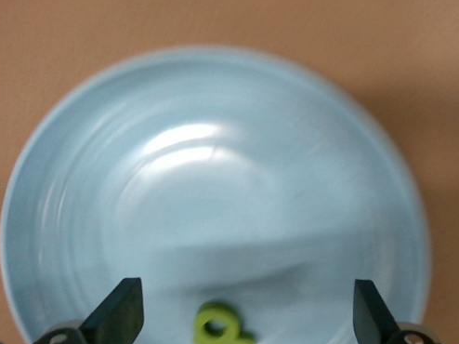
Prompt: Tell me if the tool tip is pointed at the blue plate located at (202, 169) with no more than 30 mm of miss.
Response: nope

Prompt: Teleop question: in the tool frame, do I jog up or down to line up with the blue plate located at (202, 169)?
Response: Shift up.

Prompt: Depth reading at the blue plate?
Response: I'd estimate 180 mm.

